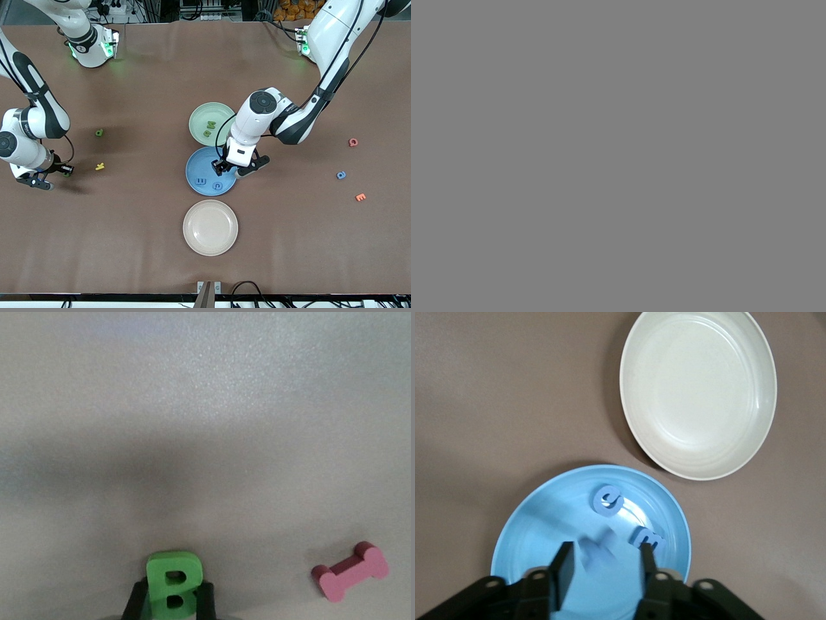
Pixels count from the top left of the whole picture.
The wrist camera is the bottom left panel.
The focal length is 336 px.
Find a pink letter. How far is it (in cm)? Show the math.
Location: (350, 571)
Endpoints: (318, 588), (382, 554)
Size in pixels = sqrt((382 - 318)**2 + (588 - 554)**2) = 72 px
Physical size ~ 3.3 cm
Depth = focal length * physical size / size in pixels = 336 * 3.3 / 72 = 15.4 cm
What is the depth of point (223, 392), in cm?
14.2
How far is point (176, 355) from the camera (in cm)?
13.8
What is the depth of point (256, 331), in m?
0.138
